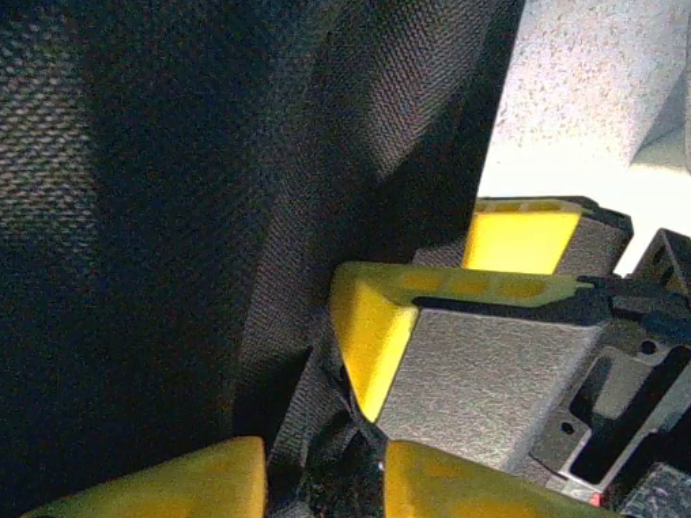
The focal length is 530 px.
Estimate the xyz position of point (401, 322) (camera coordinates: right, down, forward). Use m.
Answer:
(0.012, 0.014, 0.118)

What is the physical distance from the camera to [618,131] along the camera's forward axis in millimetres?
366

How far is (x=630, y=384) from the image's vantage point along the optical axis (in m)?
0.115

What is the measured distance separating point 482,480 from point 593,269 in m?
0.123

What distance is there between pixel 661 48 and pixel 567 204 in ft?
0.882

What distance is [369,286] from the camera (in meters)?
0.129

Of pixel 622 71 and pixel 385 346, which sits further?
pixel 622 71

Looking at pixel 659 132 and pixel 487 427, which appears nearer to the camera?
pixel 487 427

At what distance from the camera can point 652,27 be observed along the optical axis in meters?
0.357

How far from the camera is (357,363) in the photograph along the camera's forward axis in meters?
0.132

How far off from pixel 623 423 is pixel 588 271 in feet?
0.237

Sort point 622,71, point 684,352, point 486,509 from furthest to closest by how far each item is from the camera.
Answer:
1. point 622,71
2. point 684,352
3. point 486,509

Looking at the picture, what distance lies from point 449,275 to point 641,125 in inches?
13.05

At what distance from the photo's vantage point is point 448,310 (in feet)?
0.375

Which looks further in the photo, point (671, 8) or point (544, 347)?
point (671, 8)

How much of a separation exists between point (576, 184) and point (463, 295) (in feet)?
0.858

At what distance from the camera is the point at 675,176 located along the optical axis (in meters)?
0.376

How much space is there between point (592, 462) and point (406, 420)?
0.043 metres

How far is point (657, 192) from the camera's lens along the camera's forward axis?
0.385 meters

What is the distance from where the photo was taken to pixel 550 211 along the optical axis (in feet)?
0.589

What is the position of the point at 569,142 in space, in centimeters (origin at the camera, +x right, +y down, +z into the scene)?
(13.3, -7.0, 32.3)

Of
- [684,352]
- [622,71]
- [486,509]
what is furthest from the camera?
[622,71]

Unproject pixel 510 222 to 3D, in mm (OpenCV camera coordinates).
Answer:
(55, -12, 181)
